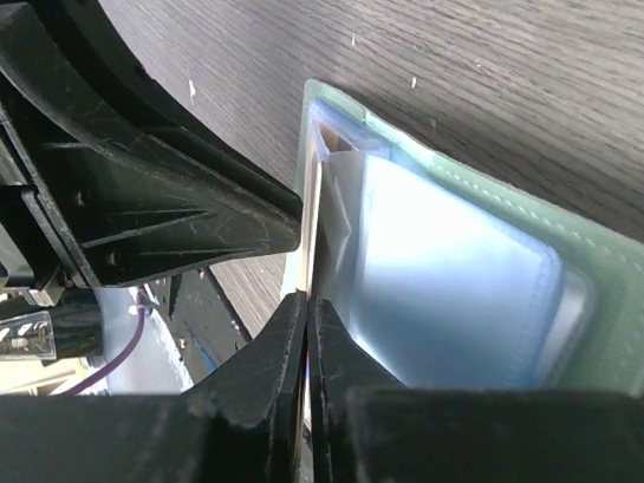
Prompt: Tell me the distance from the viewpoint to the surface at (435, 59). Report lengths in meters. Round it. Just the number.
Response: 0.15

Prompt: Give the depth of the surface at (611, 217) relative to the camera. Report lengths in meters. Round it. Just the number.
Response: 0.11

Prompt: In the actual world, the surface at (435, 59) is how far from the surface at (317, 119), in meters? Round it. Just the number.
Response: 0.05

Prompt: what depth is the surface at (579, 11) at
Report lengths in meters. Round it. Just the number.
Response: 0.11

Prompt: Tell me: the surface at (317, 119) or the surface at (109, 132), which is nearer the camera?
Response: surface at (109, 132)

Prompt: Estimate depth: the surface at (140, 40). Report lengths in meters. Round it. Just the number.
Response: 0.39

